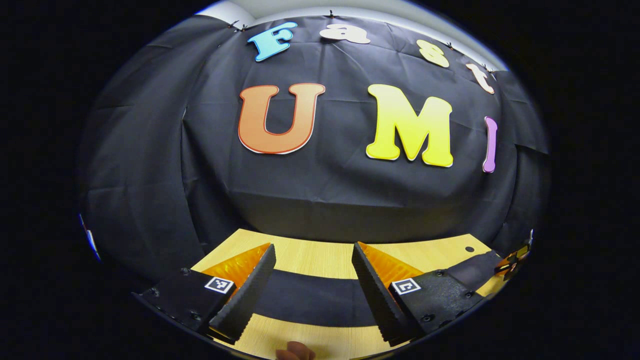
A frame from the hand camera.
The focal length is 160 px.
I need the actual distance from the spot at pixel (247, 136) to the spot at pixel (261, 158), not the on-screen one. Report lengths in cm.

9.9

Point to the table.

(320, 258)

